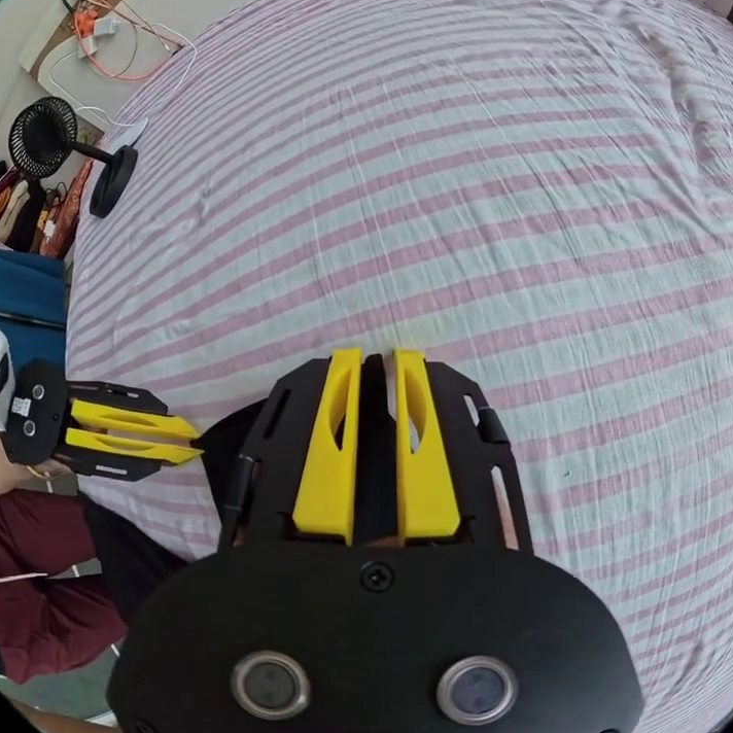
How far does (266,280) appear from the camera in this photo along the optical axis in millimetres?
218

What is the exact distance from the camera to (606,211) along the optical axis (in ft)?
0.432

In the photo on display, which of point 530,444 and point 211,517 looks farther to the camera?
point 211,517

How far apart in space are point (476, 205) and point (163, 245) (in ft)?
1.115

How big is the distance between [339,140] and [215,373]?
228 mm

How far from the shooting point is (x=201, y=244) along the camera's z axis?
0.248m

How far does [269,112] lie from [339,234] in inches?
7.92

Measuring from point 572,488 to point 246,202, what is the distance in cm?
34.2

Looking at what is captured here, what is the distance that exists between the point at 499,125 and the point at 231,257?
9.73 inches

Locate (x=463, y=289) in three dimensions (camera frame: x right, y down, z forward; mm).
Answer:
(60, -47, 167)

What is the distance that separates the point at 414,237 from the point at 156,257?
30.9 cm

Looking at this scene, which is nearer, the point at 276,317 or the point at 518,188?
the point at 518,188

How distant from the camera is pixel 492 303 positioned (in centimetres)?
16.1

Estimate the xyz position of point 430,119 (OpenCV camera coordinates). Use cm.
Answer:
(4.8, -19.0, 16.9)

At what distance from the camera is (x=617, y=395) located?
0.445ft

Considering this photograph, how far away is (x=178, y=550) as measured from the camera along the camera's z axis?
0.283 metres

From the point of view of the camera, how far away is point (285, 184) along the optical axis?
212 millimetres

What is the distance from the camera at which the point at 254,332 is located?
222 mm

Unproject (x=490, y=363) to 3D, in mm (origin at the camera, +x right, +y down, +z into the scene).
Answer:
(74, -1, 162)

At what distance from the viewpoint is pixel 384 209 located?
183 mm

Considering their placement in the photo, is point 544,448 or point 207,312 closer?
point 544,448
